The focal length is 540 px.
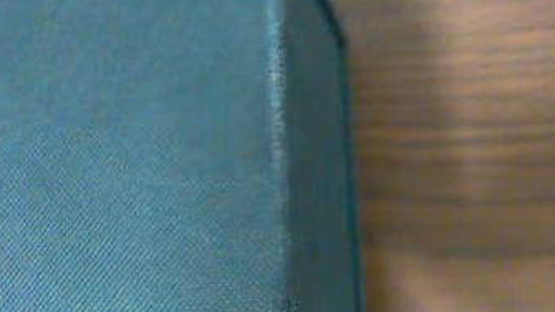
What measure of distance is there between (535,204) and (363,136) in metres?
0.059

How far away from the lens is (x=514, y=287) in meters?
0.153

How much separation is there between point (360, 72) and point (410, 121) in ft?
0.082

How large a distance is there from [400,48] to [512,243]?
0.243ft

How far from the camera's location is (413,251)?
6.49 inches

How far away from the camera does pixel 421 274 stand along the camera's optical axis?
162 millimetres

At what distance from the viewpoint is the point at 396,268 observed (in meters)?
0.165

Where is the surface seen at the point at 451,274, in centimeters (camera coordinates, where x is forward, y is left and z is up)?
(15.9, -5.4, -3.7)

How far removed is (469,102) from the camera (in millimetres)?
171

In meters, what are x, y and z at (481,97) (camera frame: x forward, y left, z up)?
(0.170, -0.066, 0.019)

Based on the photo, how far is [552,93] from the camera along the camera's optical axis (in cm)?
16.3

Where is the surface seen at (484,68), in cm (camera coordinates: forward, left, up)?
(17.2, -6.7, 2.8)

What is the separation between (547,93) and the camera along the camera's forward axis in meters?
0.164

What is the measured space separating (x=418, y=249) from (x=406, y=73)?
5.9 centimetres

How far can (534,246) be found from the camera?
154 mm

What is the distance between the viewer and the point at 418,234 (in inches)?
6.52

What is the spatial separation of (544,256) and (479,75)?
6.1 cm
